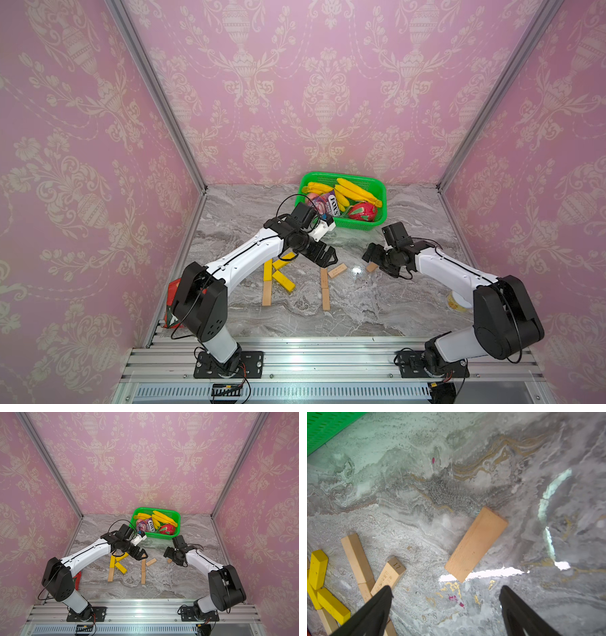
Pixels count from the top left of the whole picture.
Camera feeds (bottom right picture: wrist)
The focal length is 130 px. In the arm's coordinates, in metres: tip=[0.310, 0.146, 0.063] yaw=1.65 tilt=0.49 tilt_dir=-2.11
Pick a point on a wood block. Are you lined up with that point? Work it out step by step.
Wood block: pixel (476, 546)
Spot straight below the gripper: (459, 568)
Gap right in the image ≈ 0.016 m
Gap up in the image ≈ 0.025 m
Image right, in the arm's axes = (cos(yaw), sin(yaw)) = (cos(1.65), sin(1.65)) = (-0.079, 0.997)
Image up, in the arm's axes = (-sin(yaw), cos(yaw)) = (-0.997, -0.079)
Move = gap right × image right + gap up × image up = 0.016 × (-0.079, 0.997) + 0.025 × (-0.997, -0.079) = (-0.026, 0.014) m
Goal = tip + move = (0.310, 0.146) + (-0.026, 0.014) = (0.284, 0.160) m
Length of the move = √((-0.026)² + 0.014²) = 0.030 m
Lined up (within 0.02 m)? 0.030 ≥ 0.02, so no
